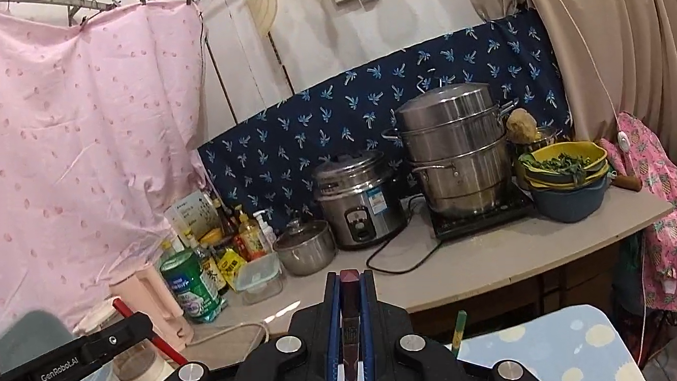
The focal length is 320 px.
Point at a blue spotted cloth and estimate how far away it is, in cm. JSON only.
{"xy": [260, 164], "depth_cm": 122.4}
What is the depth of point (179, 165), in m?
1.092
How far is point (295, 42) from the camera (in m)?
1.136
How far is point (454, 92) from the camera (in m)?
0.693
